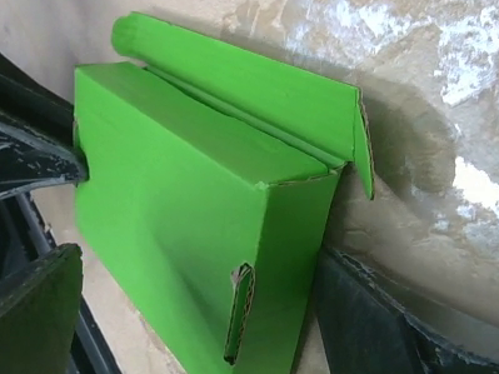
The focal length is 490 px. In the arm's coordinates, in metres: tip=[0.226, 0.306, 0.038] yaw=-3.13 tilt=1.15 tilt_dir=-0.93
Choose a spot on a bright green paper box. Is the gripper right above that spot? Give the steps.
Bright green paper box: pixel (203, 204)
Spot straight below the gripper: (195, 253)
Error right in the picture ≈ 0.009 m
Error up in the picture ≈ 0.016 m
Picture right, in the arm's axes = (cos(yaw), sin(yaw)) = (cos(-3.13), sin(-3.13)) = (-1.000, -0.012)
Picture up, in the arm's axes = (-sin(yaw), cos(yaw)) = (0.012, -1.000)
Move = error right × picture right + error up × picture up = 0.009 × (-1.000, -0.012) + 0.016 × (0.012, -1.000) = (-0.009, -0.016) m
Goal = tip + move = (0.226, 0.306) + (-0.009, -0.016) = (0.217, 0.290) m
Distance to move = √((-0.009)² + (-0.016)²) = 0.018 m
Lined up (within 0.02 m)? 0.018 < 0.02, so yes
